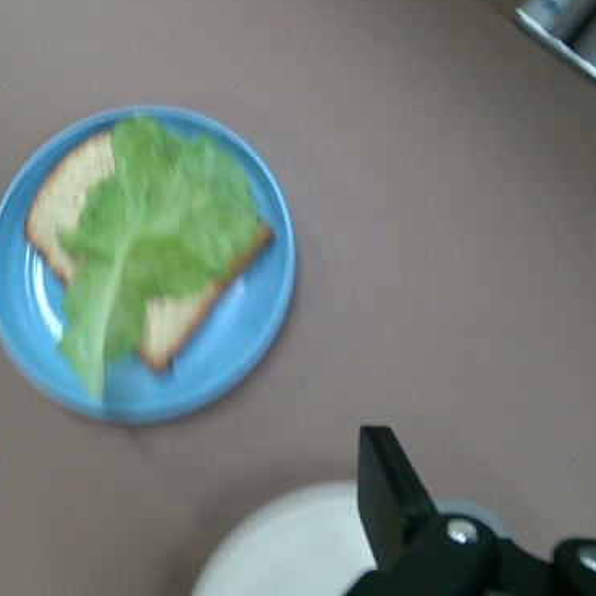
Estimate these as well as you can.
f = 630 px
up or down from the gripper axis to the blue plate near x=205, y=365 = down
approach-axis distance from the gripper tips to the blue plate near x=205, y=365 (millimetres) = 218
